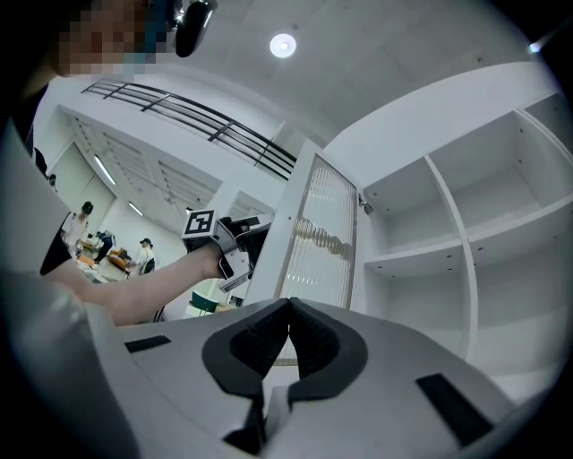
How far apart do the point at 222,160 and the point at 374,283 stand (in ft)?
6.346

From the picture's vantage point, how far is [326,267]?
301 mm

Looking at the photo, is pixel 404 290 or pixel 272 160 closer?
pixel 404 290

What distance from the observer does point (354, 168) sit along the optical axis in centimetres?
110.3

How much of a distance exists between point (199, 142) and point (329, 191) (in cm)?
197.0

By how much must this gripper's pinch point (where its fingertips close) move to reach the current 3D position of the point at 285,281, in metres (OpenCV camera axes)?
(0.000, 0.046, 0.135)

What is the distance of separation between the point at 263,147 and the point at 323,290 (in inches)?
101.65

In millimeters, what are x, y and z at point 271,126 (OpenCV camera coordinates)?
(-433, -2555, 2917)

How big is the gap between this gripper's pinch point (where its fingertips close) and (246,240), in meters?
0.168

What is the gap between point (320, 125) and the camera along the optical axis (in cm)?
324.4

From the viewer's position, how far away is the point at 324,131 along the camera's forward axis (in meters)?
3.264

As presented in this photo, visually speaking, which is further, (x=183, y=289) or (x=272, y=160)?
(x=272, y=160)

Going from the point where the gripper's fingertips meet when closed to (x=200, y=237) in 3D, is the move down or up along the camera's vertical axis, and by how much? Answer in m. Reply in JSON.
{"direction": "up", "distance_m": 0.039}

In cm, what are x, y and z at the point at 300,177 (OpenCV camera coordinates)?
(3.0, -13.3, 34.0)

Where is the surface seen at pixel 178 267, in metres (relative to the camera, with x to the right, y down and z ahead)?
(-0.191, 0.067, 0.191)

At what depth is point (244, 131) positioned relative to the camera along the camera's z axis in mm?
2125

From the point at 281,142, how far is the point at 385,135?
3.226 m

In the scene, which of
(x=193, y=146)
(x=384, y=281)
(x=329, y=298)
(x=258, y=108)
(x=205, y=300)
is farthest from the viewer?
(x=205, y=300)

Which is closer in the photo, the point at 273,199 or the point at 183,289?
the point at 183,289

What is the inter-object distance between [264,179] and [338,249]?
1.622 metres

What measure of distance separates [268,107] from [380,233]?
3.999 meters

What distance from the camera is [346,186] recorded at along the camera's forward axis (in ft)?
1.466

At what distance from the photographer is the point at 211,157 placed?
1477 millimetres

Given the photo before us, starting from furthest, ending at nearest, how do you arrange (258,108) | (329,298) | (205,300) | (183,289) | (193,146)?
(205,300), (258,108), (193,146), (329,298), (183,289)

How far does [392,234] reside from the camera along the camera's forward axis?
21.19 inches

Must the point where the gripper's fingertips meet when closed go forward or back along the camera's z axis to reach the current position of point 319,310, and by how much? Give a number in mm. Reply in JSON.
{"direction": "back", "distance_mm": 22}

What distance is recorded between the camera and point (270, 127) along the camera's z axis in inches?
113.88
